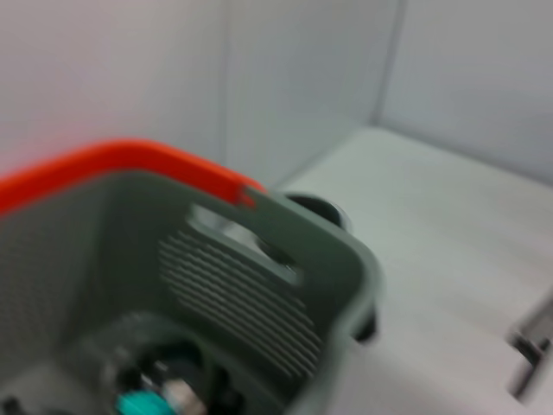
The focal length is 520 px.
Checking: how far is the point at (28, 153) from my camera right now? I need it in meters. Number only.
0.381

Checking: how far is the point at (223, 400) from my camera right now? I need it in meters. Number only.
0.415

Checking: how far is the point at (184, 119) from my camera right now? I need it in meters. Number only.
0.500

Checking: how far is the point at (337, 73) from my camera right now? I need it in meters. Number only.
0.708

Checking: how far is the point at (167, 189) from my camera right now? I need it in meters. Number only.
0.418

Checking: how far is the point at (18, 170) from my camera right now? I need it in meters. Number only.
0.380

